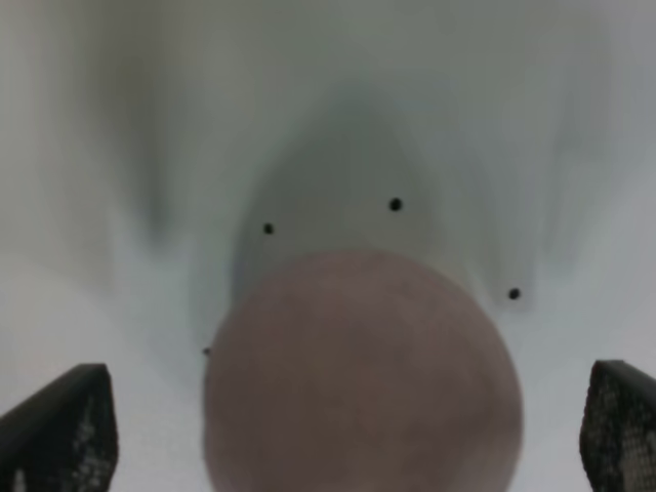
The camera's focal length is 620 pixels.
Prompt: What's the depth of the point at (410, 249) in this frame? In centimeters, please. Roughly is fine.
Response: about 14 cm

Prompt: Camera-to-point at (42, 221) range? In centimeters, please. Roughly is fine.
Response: about 14 cm

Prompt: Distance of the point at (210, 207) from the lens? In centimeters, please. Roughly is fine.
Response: about 14 cm

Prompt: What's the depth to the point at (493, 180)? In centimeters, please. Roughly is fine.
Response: about 13 cm

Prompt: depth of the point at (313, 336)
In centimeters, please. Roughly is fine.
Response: about 11 cm

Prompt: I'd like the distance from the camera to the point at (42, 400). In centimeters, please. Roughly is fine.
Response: about 10 cm

